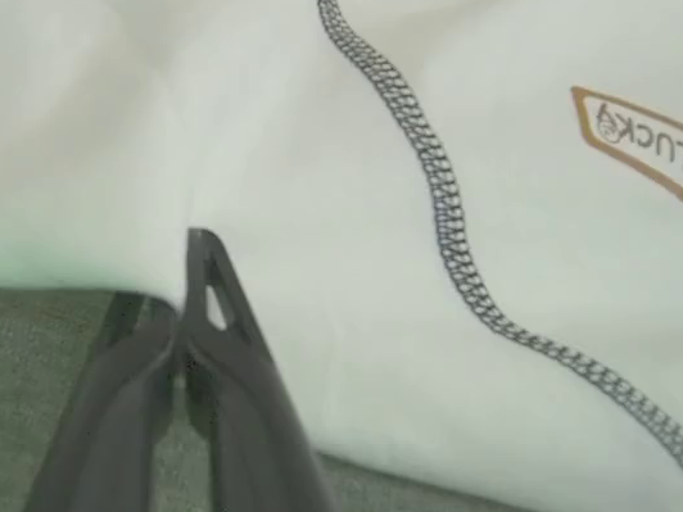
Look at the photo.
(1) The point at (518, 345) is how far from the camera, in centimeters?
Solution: From the viewpoint of this photo, the point at (518, 345) is 16.4 cm away.
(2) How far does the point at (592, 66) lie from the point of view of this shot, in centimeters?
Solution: The range from the camera to the point at (592, 66) is 20.8 cm.
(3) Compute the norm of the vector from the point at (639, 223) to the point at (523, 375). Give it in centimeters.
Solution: The distance of the point at (639, 223) from the point at (523, 375) is about 6.7 cm.
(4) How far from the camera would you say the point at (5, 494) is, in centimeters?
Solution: The z-distance from the camera to the point at (5, 494) is 10.6 cm.
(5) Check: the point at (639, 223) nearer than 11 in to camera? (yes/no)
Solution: Yes
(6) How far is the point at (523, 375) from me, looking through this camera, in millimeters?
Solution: Relative to the camera, the point at (523, 375) sits at a depth of 157 mm.
